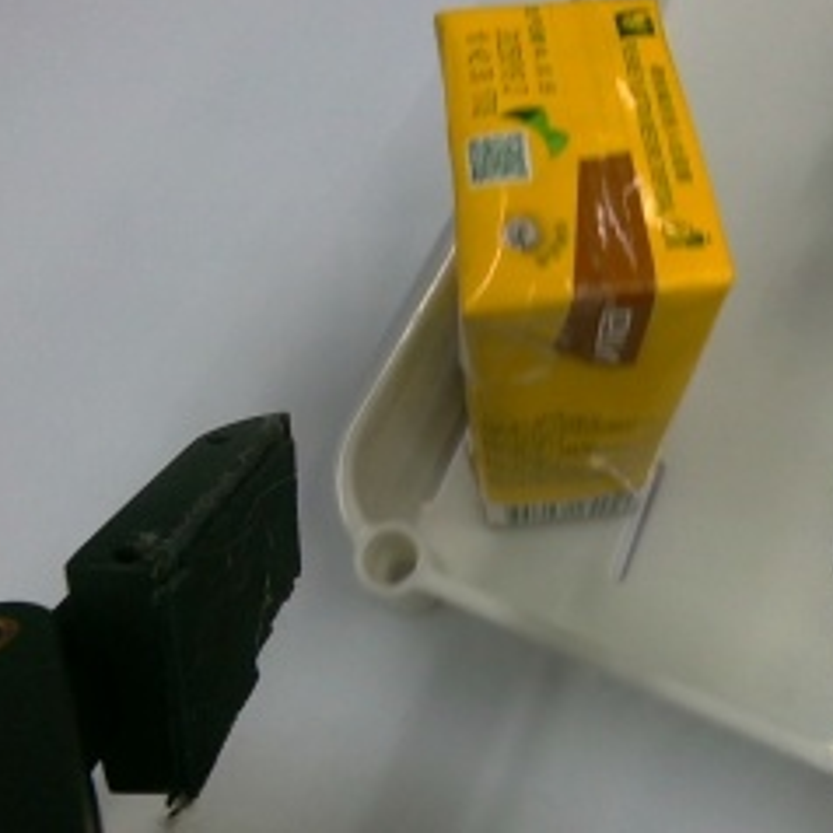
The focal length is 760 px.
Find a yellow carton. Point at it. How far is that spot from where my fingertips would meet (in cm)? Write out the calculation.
Where the fingertips would meet: at (569, 463), depth: about 11.4 cm
Yellow carton: at (593, 257), depth: about 11.2 cm
Ahead = object depth - fingertip depth = 11.2 - 11.4 = -0.2 cm
Right of the fingertips: about 0.3 cm
Down from the fingertips: about -3.0 cm
Total distance = sqrt(ahead^2 + right^2 + down^2) = sqrt((-0.2)^2 + 0.3^2 + (-3.0)^2) = 3.0 cm
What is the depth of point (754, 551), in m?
0.205
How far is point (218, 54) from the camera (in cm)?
27.8
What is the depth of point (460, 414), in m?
0.219
